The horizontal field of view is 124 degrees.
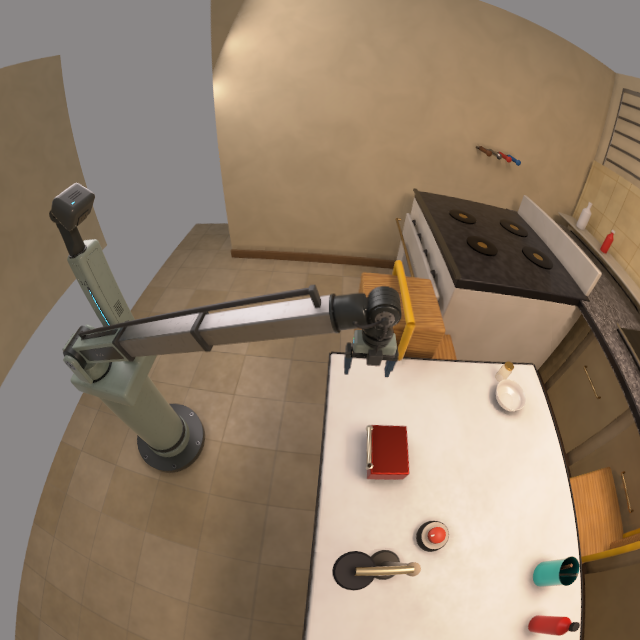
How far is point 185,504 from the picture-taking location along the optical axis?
1.359 m

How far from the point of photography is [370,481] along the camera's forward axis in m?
0.884

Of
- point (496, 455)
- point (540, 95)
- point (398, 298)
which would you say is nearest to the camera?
point (398, 298)

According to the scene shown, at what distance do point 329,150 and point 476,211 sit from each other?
1326mm

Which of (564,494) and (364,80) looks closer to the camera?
(564,494)

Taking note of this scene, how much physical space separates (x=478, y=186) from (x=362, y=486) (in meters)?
2.616

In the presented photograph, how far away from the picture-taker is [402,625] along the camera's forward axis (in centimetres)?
52.1

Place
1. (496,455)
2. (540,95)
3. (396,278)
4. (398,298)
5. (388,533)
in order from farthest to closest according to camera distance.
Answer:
1. (540,95)
2. (396,278)
3. (496,455)
4. (388,533)
5. (398,298)

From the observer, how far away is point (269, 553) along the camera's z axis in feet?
3.986

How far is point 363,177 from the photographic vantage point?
236.4 centimetres

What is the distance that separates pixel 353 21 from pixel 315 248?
86.02 inches

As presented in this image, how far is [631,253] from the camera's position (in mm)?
1412

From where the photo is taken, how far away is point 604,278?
160.6cm

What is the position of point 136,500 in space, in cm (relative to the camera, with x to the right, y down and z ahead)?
(-111.8, 110.0, 131.7)

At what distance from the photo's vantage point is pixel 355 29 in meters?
1.431

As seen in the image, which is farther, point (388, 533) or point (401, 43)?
point (401, 43)

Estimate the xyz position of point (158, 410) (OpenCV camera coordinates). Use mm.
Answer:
(-818, 458, 1293)

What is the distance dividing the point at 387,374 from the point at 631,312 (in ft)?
7.444

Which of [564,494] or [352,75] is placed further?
[352,75]

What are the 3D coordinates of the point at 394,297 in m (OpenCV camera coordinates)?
(0.144, -0.044, 0.559)

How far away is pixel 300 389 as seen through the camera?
6.463ft

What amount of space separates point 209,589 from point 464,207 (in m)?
3.137

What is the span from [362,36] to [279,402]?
9.087 feet
